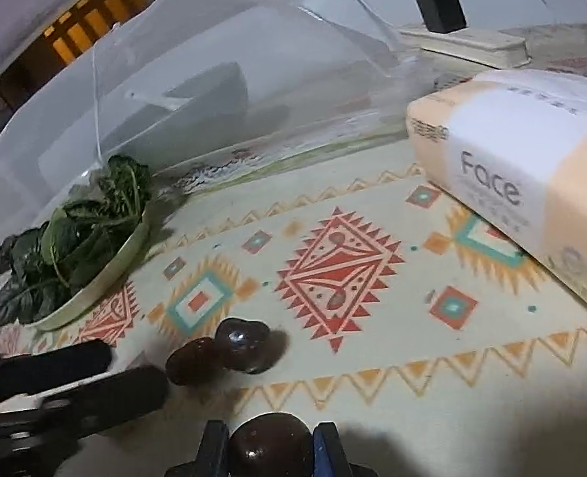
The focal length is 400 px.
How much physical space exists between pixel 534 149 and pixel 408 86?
0.485 ft

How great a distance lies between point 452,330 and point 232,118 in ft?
0.887

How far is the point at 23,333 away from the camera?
1.133 feet

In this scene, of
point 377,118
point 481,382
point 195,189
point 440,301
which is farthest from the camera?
point 195,189

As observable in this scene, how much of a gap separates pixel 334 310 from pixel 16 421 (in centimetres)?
14.9

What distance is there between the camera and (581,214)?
0.117m

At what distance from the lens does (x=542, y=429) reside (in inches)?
4.37

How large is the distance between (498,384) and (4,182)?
62.6 cm

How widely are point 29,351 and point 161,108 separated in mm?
268

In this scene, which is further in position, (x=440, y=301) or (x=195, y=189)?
(x=195, y=189)

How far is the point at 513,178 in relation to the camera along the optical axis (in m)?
0.149

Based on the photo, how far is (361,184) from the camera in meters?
0.273

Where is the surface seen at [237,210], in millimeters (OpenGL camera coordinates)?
(-44, 22, -318)

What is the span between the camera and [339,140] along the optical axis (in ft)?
1.017

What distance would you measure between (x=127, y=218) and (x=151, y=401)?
21.2 cm

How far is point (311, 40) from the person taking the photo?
303mm

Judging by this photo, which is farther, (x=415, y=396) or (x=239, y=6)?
(x=239, y=6)

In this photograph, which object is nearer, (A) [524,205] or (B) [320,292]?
(A) [524,205]

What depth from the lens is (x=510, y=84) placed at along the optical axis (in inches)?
6.89

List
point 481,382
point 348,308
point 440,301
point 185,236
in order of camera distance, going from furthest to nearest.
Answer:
point 185,236
point 348,308
point 440,301
point 481,382

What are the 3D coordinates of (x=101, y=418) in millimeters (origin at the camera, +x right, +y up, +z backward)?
(-66, -59, -116)

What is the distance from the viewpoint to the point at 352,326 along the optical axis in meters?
0.183

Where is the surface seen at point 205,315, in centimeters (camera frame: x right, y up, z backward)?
(-5.3, -4.6, -23.4)
